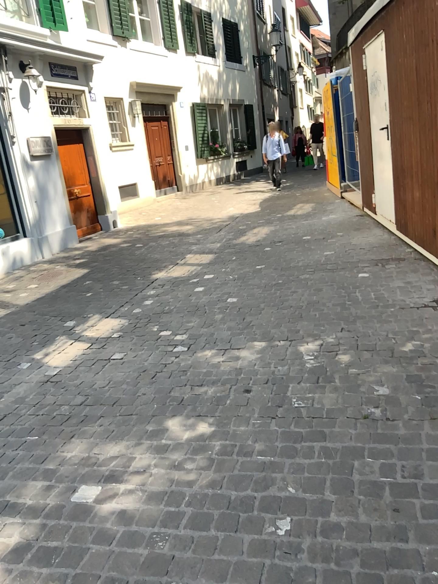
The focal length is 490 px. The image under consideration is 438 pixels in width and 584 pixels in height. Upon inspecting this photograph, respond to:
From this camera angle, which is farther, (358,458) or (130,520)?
(358,458)

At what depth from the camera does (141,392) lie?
2938mm

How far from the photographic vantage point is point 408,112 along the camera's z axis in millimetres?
4234

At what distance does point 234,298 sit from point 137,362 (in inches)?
51.8

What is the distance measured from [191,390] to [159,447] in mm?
559

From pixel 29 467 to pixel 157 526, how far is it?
86 cm

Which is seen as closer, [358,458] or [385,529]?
[385,529]

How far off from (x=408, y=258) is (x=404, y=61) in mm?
1774

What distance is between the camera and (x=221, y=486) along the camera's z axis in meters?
2.01

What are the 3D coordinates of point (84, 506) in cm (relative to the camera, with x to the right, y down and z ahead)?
(-56, 89, 202)

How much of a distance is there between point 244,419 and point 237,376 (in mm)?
490

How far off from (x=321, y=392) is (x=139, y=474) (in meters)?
1.03

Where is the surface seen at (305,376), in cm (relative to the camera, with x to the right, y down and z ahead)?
(49, 49, 279)

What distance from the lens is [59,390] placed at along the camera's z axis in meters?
3.14

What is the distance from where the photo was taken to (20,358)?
375 centimetres

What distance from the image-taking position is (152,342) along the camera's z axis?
3.71m

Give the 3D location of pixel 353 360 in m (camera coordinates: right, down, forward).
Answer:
(0.79, 0.41, 2.88)

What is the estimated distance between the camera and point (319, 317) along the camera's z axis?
144 inches

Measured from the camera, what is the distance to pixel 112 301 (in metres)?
4.91

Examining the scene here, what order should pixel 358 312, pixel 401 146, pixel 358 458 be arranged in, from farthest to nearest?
pixel 401 146 > pixel 358 312 > pixel 358 458

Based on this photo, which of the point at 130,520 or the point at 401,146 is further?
the point at 401,146

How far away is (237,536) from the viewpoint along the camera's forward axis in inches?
68.3

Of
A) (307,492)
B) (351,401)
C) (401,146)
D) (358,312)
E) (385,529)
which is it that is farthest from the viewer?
(401,146)
